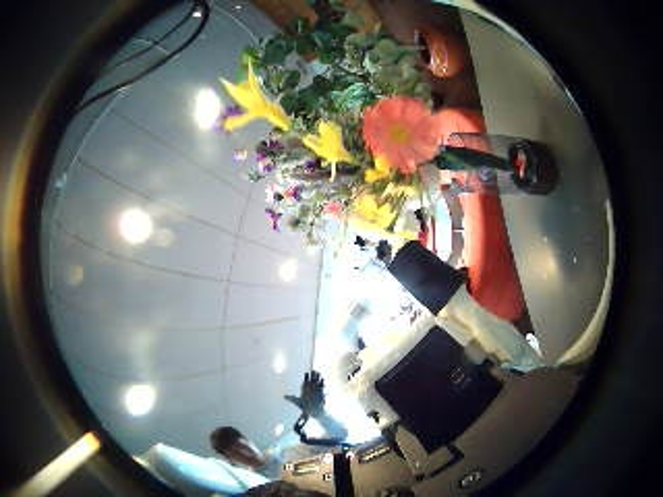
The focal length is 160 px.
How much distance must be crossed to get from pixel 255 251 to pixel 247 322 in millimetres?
927

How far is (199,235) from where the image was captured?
1.303m

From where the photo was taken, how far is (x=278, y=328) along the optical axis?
7.203ft

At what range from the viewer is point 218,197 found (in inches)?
58.51

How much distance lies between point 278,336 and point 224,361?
3.105ft

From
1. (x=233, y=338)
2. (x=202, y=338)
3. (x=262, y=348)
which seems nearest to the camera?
(x=202, y=338)

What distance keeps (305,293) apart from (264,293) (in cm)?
100.9

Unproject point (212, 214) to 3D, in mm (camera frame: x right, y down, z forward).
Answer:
(-1225, -324, 1429)

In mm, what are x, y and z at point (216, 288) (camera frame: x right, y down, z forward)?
(-1188, 481, 1434)

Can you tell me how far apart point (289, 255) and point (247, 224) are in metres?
0.916

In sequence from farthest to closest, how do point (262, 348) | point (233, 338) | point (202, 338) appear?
point (262, 348) > point (233, 338) > point (202, 338)

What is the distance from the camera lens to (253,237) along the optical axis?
76.63 inches

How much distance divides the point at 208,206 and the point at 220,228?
286 millimetres

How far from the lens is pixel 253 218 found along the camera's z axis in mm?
1951

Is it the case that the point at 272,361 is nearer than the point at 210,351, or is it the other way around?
the point at 210,351

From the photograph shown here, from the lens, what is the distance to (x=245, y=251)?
182.0cm

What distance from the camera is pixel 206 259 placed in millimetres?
1359

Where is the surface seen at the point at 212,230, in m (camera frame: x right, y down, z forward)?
(-1.216, -0.145, 1.432)

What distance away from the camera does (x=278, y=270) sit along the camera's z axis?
7.631 ft

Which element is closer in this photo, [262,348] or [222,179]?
[222,179]

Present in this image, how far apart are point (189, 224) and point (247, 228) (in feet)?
2.401

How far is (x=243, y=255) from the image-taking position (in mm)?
1788

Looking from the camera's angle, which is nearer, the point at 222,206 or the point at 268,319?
the point at 222,206
